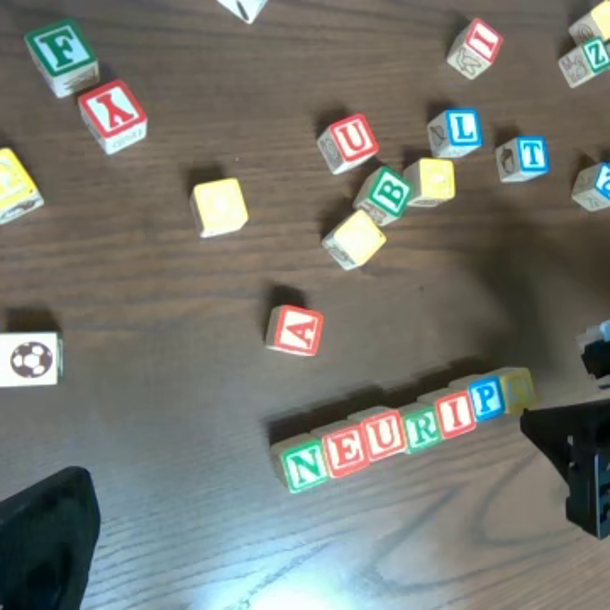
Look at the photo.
With a horizontal ruler's zero at the left edge of the photo, which has the smaller reading, the blue-faced cube at <454, 134> or the yellow cube at <217, 205>?

the yellow cube

Should a centred tool travel away from or towards the right side of the frame to grab the blue-faced cube at <454, 134>?

towards

